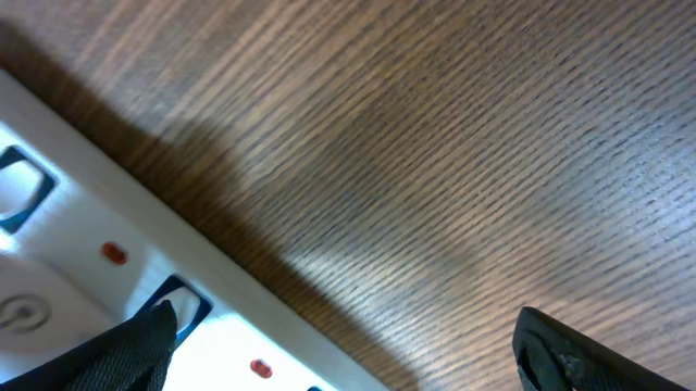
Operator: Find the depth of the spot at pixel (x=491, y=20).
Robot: Approx. 8.1 cm.
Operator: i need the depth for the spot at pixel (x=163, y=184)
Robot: Approx. 10.8 cm.
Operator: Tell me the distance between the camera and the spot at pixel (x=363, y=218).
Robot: Approx. 10.3 cm.
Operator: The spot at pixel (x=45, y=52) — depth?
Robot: Approx. 9.9 cm.
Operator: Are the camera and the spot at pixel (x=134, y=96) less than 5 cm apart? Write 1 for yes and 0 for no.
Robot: 0
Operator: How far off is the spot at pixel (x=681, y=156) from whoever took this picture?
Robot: Approx. 8.5 cm.
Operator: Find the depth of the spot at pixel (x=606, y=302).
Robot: Approx. 10.1 cm.
